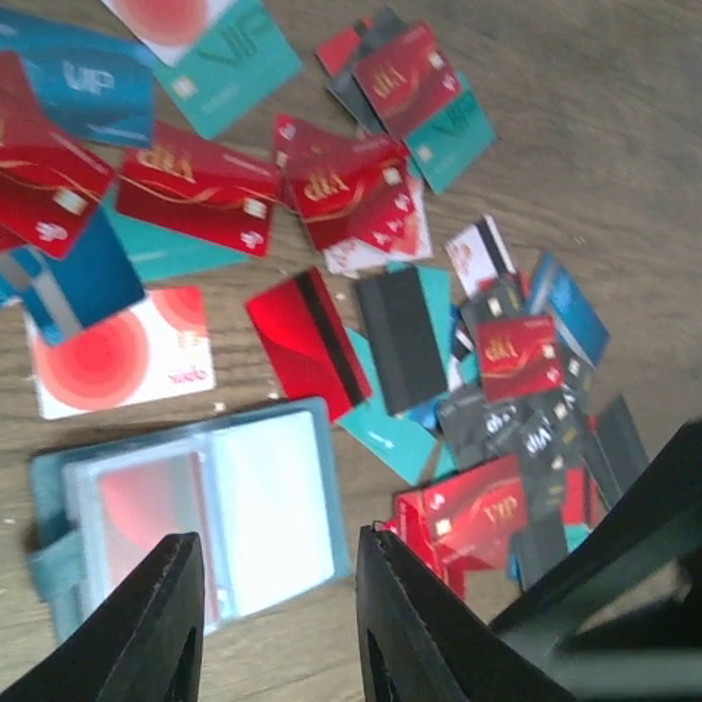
**If I push the red VIP card at <192, 186> from its left side, will it move toward the centre or away from the centre of the photo?
A) away from the centre
B) toward the centre**
B

**If you scatter-plot the objects' pixel coordinates on matplotlib's default y-up axes without inverting them, which of the teal card at <240, 62> or the red VIP card at <192, 186> is plotted higher?
A) the red VIP card
B) the teal card**
A

